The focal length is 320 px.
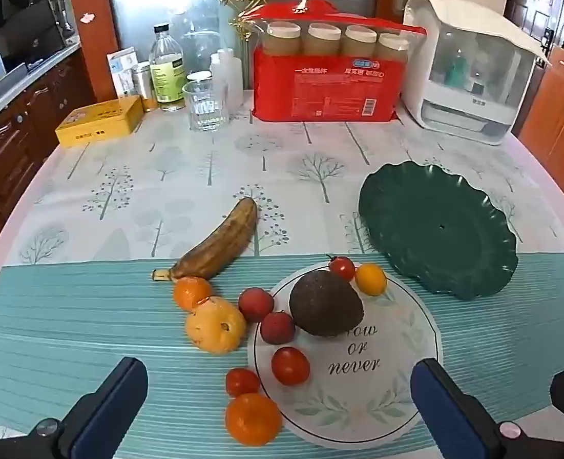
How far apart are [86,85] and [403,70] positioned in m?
2.097

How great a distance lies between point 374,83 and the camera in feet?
1.739

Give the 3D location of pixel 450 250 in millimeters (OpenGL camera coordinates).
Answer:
(223, -21, -374)

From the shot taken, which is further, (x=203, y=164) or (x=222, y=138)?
(x=222, y=138)

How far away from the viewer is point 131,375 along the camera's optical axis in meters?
0.088

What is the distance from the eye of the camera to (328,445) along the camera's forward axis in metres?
0.226

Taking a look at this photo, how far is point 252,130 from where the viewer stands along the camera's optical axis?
0.564 m

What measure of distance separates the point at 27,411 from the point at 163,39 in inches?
26.24

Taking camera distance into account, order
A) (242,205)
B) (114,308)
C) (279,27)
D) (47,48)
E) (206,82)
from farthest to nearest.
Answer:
(47,48) → (206,82) → (279,27) → (242,205) → (114,308)

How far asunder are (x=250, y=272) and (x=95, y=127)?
0.478 metres

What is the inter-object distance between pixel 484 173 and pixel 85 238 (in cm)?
69.2

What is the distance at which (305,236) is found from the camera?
1.277 feet

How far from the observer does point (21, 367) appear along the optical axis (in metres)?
0.248

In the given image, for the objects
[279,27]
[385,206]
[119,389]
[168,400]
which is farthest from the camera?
[279,27]

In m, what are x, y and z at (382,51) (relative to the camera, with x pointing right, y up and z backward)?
(0.180, 0.328, -0.487)

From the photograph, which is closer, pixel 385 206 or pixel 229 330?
pixel 229 330

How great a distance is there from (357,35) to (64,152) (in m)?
0.620

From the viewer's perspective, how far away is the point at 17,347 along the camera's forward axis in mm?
264

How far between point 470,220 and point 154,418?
1.566 ft

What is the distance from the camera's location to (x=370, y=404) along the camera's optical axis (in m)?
0.252

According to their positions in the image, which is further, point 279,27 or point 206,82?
point 206,82

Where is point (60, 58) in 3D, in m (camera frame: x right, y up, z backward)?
(-1.323, 1.108, -1.363)

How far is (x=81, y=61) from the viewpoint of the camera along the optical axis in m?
1.607
